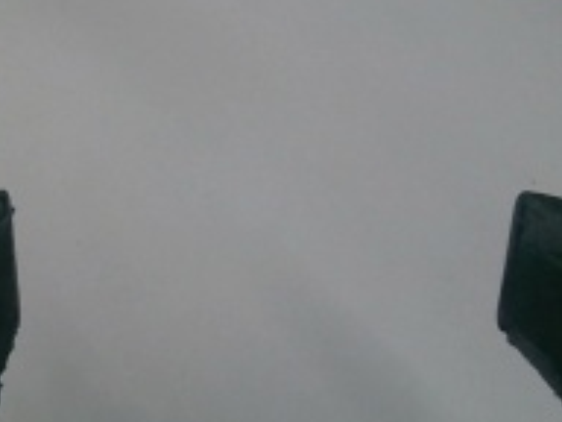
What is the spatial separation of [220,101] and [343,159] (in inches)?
1.95

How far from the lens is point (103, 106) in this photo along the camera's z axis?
212 millimetres

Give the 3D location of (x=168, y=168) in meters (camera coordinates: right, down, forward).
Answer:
(-0.037, -0.014, 0.203)

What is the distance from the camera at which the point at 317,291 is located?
0.190m

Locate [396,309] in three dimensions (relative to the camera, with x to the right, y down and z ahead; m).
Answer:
(0.033, 0.029, 0.195)

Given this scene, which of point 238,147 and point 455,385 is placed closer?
point 455,385

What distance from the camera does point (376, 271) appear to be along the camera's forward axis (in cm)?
20.3

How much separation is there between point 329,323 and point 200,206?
52 mm

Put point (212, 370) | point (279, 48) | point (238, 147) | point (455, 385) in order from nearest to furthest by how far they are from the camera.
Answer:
point (212, 370)
point (455, 385)
point (238, 147)
point (279, 48)

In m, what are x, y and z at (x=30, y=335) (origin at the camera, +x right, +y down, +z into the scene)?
(-0.062, 0.031, 0.152)

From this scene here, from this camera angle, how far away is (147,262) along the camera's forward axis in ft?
0.580

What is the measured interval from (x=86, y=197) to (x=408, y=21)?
0.197 metres

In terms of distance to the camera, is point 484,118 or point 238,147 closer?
point 238,147

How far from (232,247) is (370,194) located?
59mm

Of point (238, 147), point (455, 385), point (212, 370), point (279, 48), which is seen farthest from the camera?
point (279, 48)

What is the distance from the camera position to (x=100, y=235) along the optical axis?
177 mm

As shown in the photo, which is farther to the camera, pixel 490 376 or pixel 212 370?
pixel 490 376

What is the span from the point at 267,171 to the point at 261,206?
1.7cm

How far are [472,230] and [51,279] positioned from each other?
0.143 meters

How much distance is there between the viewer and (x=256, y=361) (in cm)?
16.8

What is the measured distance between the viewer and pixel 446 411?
7.01 inches

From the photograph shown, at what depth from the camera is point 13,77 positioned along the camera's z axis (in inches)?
8.16

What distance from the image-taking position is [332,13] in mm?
299
